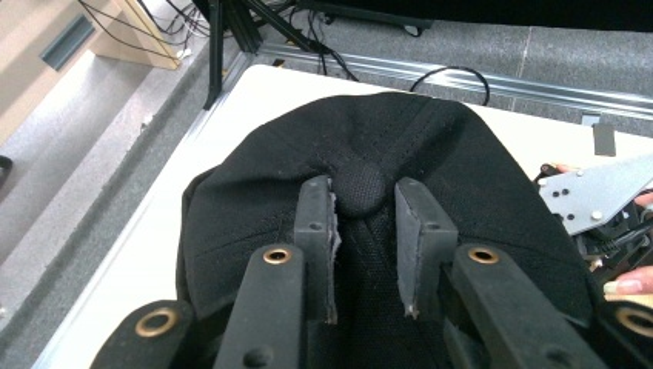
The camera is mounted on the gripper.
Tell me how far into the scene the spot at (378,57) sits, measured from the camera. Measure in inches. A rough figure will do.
About 53 inches.
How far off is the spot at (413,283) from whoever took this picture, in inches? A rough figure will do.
About 3 inches.
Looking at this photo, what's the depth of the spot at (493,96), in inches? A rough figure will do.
About 46 inches.
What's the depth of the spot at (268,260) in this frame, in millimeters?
About 70 millimeters.
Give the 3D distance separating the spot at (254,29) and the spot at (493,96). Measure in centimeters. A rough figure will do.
About 101 centimeters.
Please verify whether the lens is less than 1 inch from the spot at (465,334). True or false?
False.
